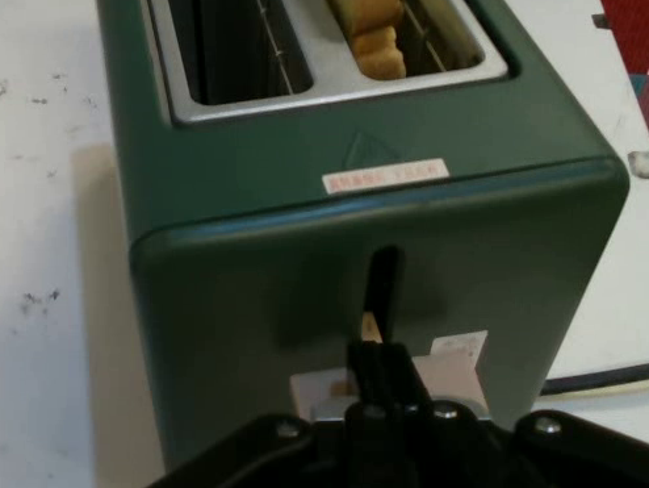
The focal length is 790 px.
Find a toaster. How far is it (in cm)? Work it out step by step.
Position in the image: (305, 195)
Edges: (124, 202), (607, 143)
Size in pixels = sqrt((607 - 124)^2 + (202 - 143)^2) = 487 px
Actual size: about 12.2 cm
Depth = focal length * actual size / size in pixels = 790 * 12.2 / 487 = 19.8 cm
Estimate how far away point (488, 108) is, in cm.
20.9
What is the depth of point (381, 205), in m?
0.191
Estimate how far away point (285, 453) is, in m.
0.130
